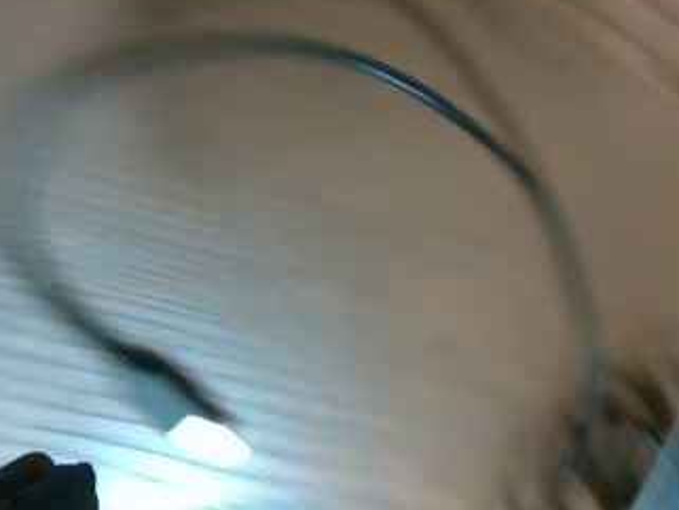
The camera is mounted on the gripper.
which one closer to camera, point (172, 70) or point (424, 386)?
point (172, 70)

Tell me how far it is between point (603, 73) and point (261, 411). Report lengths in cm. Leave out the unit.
17.5

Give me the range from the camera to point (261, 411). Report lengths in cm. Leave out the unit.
24.5

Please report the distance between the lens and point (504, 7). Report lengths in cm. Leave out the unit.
23.4

